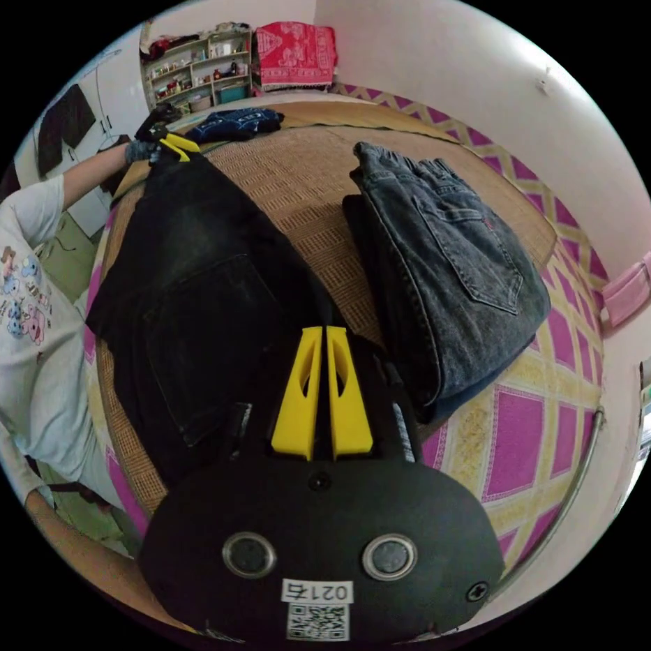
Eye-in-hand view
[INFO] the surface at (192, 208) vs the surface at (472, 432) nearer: the surface at (472, 432)
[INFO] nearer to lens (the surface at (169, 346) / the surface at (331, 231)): the surface at (169, 346)
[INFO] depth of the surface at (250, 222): 32 cm
